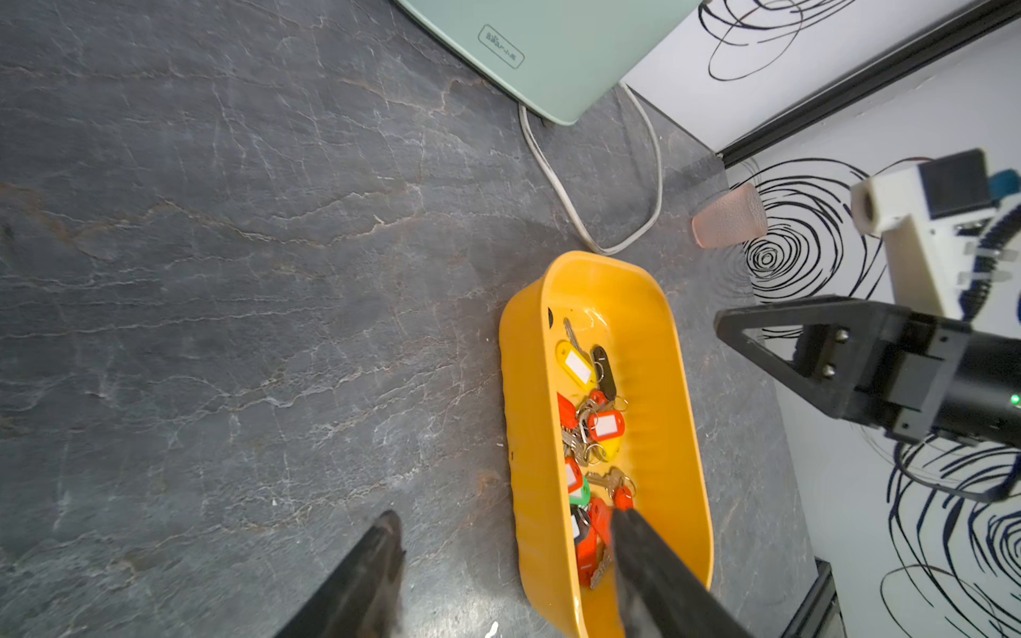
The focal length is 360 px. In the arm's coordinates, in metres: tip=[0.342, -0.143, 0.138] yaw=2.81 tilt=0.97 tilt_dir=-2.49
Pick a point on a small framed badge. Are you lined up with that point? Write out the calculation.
Small framed badge: pixel (501, 45)
Going straight down, the gripper lands at: (354, 478)
Error right in the picture ≈ 0.064 m
Error up in the picture ≈ 0.294 m
Picture right, in the arm's axes = (cos(yaw), sin(yaw)) = (cos(2.81), sin(2.81)) = (-0.946, 0.326)
Picture up, in the arm's axes = (-sin(yaw), cos(yaw)) = (-0.326, -0.946)
Move = error right × picture right + error up × picture up = 0.064 × (-0.946, 0.326) + 0.294 × (-0.326, -0.946) = (-0.156, -0.257) m
New position = tip + move = (0.342, -0.143) + (-0.156, -0.257) = (0.186, -0.400) m
Length of the move = √((-0.156)² + (-0.257)²) = 0.301 m
Lined up (within 0.02 m)? 0.301 ≥ 0.02, so no
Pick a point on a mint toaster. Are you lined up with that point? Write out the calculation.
Mint toaster: pixel (580, 56)
Going straight down, the gripper lands at: (354, 478)
Error right in the picture ≈ 0.116 m
Error up in the picture ≈ 0.292 m
Picture right, in the arm's axes = (cos(yaw), sin(yaw)) = (cos(2.81), sin(2.81)) = (-0.946, 0.326)
Picture up, in the arm's axes = (-sin(yaw), cos(yaw)) = (-0.326, -0.946)
Move = error right × picture right + error up × picture up = 0.116 × (-0.946, 0.326) + 0.292 × (-0.326, -0.946) = (-0.205, -0.238) m
New position = tip + move = (0.342, -0.143) + (-0.205, -0.238) = (0.137, -0.381) m
Length of the move = √((-0.205)² + (-0.238)²) = 0.314 m
Lined up (within 0.02 m)? 0.314 ≥ 0.02, so no
